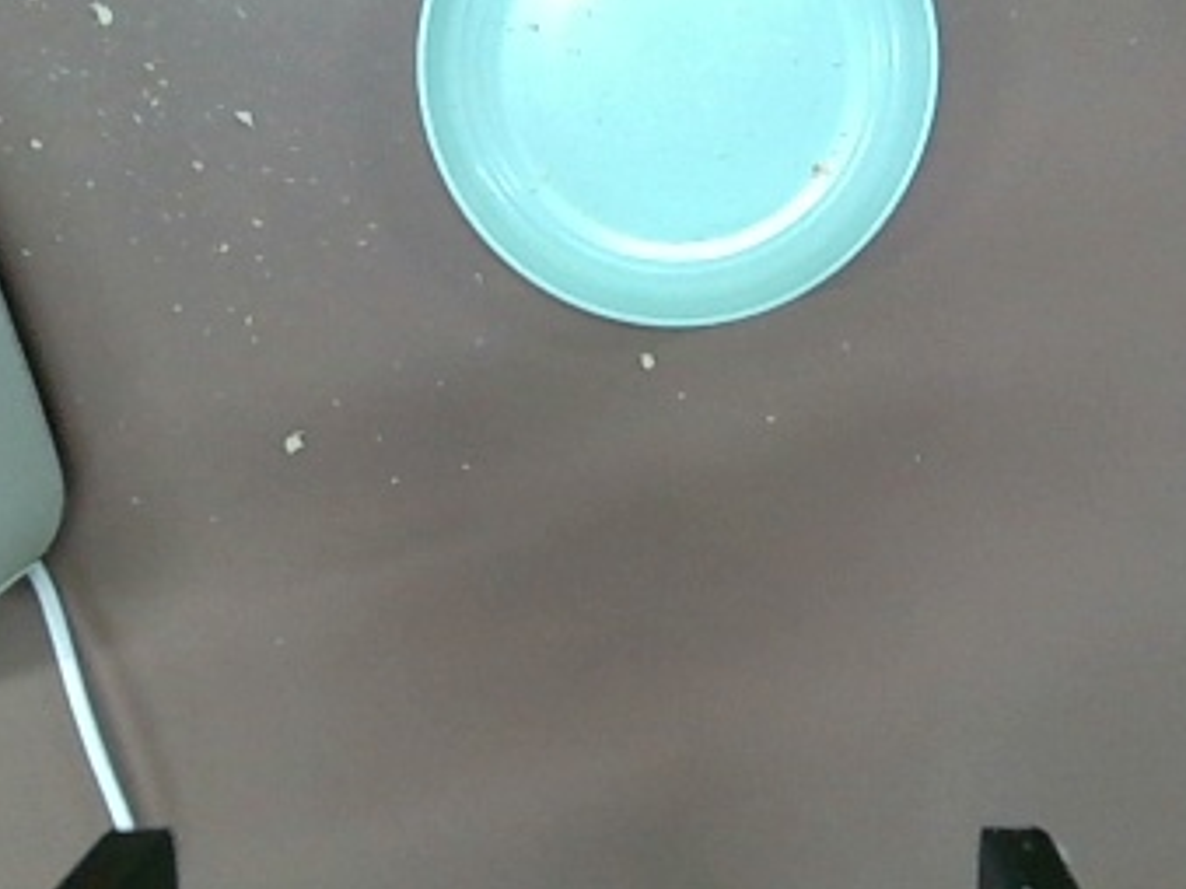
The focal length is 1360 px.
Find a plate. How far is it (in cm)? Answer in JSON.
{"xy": [676, 40], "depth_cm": 53.0}
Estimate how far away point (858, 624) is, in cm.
59.7
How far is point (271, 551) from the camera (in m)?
0.575
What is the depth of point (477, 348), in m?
0.560
